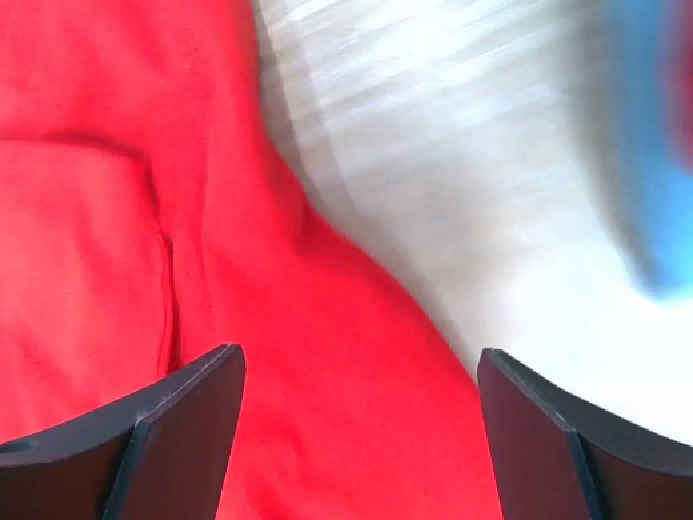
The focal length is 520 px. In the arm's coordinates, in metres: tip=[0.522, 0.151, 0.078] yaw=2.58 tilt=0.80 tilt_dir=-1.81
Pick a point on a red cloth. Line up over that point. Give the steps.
Red cloth: at (129, 228)
Where the gripper would land: (406, 326)
Error right in the image ≈ -0.124 m
Error up in the image ≈ 0.038 m
Image right, in the arm's axes = (cos(yaw), sin(yaw)) = (cos(2.58), sin(2.58)) = (-0.846, 0.533)
Image up, in the arm's axes = (-sin(yaw), cos(yaw)) = (-0.533, -0.846)
Move = error right × image right + error up × image up = -0.124 × (-0.846, 0.533) + 0.038 × (-0.533, -0.846) = (0.085, -0.098) m
Target = tip + move = (0.522, 0.151) + (0.085, -0.098) = (0.607, 0.053) m
Distance to move = √(0.085² + (-0.098)²) = 0.130 m
Lined up before moving (within 0.02 m)? 0.130 ≥ 0.02, so no
